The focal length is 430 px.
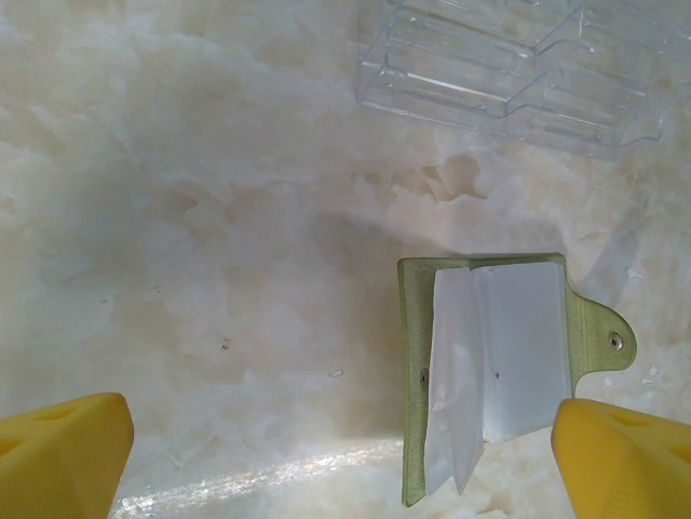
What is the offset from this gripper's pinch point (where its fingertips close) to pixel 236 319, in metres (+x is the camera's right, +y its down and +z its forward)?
(-0.047, -0.008, 0.102)

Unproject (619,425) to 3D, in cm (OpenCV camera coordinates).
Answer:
(5.1, 2.9, 7.6)

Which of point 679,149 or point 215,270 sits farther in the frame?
point 679,149

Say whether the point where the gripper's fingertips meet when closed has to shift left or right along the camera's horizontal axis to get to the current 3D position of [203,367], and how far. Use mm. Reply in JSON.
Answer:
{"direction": "left", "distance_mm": 61}

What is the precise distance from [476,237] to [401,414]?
109 millimetres

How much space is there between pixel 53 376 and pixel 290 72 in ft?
0.563

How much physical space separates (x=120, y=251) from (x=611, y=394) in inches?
12.24

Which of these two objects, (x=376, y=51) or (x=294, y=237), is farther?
(x=376, y=51)

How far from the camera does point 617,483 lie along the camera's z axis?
0.074 metres

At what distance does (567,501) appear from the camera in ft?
0.868

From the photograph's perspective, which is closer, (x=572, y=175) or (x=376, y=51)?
(x=376, y=51)

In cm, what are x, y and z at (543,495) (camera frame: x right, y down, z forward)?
(12.6, 14.3, 25.8)

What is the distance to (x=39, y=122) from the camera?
170 mm

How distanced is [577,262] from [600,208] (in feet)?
0.147

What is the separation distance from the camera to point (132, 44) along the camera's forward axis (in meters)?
0.184

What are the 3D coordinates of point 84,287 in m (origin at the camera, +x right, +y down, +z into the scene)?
(-0.104, 0.010, 0.173)

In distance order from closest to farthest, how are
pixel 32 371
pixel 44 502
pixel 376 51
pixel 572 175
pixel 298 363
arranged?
pixel 44 502, pixel 32 371, pixel 298 363, pixel 376 51, pixel 572 175

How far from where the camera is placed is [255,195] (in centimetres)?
20.1

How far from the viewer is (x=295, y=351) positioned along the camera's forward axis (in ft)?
0.673

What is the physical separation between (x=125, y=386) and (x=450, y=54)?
243 mm

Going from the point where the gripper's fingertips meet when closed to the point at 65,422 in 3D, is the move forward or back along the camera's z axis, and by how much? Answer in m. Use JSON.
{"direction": "back", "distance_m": 0.018}

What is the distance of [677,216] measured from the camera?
31.9cm

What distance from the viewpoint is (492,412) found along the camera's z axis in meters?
0.233

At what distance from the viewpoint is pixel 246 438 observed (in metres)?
0.195

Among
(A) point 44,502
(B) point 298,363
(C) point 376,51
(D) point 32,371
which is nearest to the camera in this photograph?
(A) point 44,502

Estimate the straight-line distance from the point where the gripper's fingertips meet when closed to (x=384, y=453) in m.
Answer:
0.144

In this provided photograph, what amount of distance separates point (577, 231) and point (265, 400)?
22.5cm
